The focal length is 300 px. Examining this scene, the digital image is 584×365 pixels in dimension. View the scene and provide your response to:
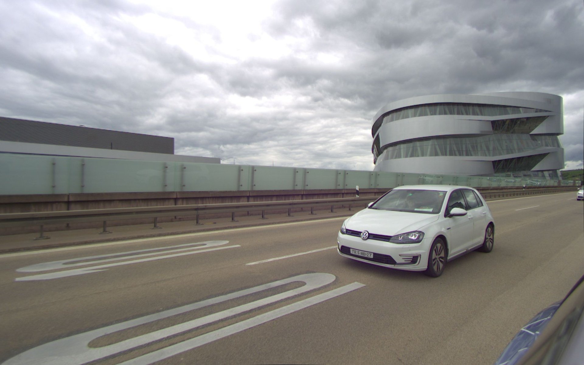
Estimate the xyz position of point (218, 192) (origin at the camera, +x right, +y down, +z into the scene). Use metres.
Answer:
(-2.61, 0.49, 11.37)

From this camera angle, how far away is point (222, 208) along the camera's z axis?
33.3 ft

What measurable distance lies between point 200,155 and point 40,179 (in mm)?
64990

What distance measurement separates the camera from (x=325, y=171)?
15166 millimetres

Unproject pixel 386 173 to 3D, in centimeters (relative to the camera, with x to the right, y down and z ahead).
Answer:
(610, -31, 1881)

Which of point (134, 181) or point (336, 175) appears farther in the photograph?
point (336, 175)

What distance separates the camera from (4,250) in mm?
6300

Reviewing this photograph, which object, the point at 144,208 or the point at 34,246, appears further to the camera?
the point at 144,208

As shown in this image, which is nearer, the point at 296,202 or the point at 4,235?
the point at 4,235

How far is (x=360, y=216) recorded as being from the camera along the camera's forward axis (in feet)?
18.8

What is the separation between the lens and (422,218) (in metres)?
4.98

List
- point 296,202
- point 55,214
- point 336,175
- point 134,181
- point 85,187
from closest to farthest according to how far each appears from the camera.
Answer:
point 55,214
point 85,187
point 134,181
point 296,202
point 336,175

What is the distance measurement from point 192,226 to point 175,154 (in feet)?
204

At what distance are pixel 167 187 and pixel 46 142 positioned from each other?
2450 inches

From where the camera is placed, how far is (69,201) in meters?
8.47

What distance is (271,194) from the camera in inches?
515

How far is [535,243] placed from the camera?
7.30 metres

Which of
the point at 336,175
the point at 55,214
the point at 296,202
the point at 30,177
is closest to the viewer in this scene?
the point at 55,214

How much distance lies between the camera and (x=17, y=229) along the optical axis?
7.80 metres

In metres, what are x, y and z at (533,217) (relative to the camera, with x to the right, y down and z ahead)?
(10.22, 1.55, 12.56)

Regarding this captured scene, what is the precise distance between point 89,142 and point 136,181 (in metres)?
63.4

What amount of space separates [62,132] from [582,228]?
72644 mm

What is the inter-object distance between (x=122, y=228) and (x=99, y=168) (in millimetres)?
1907
